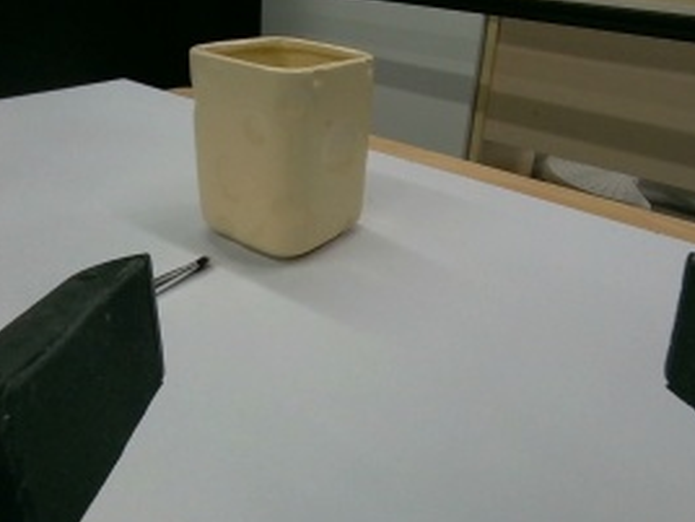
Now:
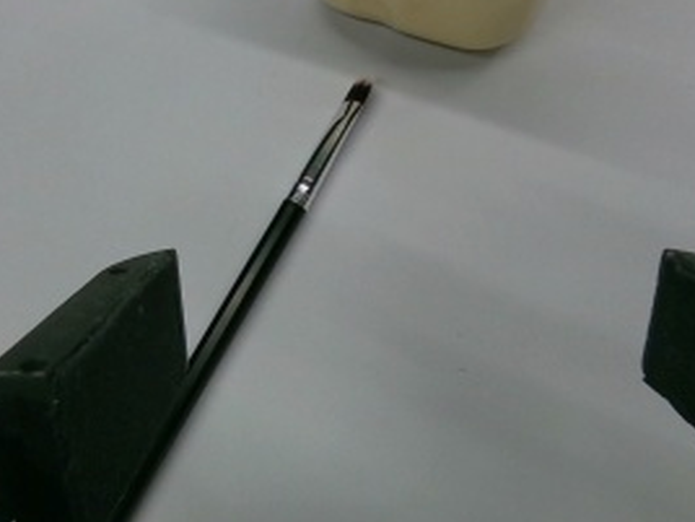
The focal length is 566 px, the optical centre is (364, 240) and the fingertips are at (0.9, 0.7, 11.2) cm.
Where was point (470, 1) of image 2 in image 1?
[270, 219]
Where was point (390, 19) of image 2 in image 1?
[235, 234]
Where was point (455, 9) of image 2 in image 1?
[263, 224]
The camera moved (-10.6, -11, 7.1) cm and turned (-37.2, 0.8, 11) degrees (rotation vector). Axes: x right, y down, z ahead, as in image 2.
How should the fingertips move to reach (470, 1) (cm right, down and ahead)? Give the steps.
Match in image 1: (270, 219)
Lens distortion: small
Without the rotation = (270, 219) rotated by (37.2, -0.8, -11) degrees = (189, -193)
Shift in x = 189 - 470 = -281 px
Pixels from centre = 189 - 364 = -175 px
Depth = (focal length · move right - pixels from centre · move ahead) / shift = (566 · (-10.6) - (-175) · 7.1) / (-281) = (-5999.6 - (-1242.5)) / (-281) = -4757.1 / (-281) = 16.9 cm
Right of the camera = (x - centre x) · depth / focal length = (470 - 364) · 16.9 / 566 = 3.2 cm
Down from the camera = (y - centre y) · depth / focal length = (1 - 240) · 16.9 / 566 = -7.1 cm
From the fingertips = (right, down, depth) - fingertips = (3.2, -7.1, 16.9) - (0.9, 0.7, 11.2) = (2.3, -7.8, 5.7) cm
Between the fingers? no
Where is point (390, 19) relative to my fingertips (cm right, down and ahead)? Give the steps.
Match in image 1: (235, 234)
Lens distortion: small
Without the rotation = (235, 234) rotated by (37.2, -0.8, -11) degrees = (153, -160)
Shift in x = 153 - 390 = -237 px
Pixels from centre = 153 - 364 = -211 px
Depth = (focal length · move right - pixels from centre · move ahead) / shift = (566 · (-10.6) - (-211) · 7.1) / (-237) = (-5999.6 - (-1498.1)) / (-237) = -4501.5 / (-237) = 19.0 cm
Right of the camera = (x - centre x) · depth / focal length = (390 - 364) · 19.0 / 566 = 0.9 cm
Down from the camera = (y - centre y) · depth / focal length = (19 - 240) · 19.0 / 566 = -7.4 cm
From the fingertips = (right, down, depth) - fingertips = (0.9, -7.4, 19.0) - (0.9, 0.7, 11.2) = (0.0, -8.1, 7.8) cm
Between the fingers? no
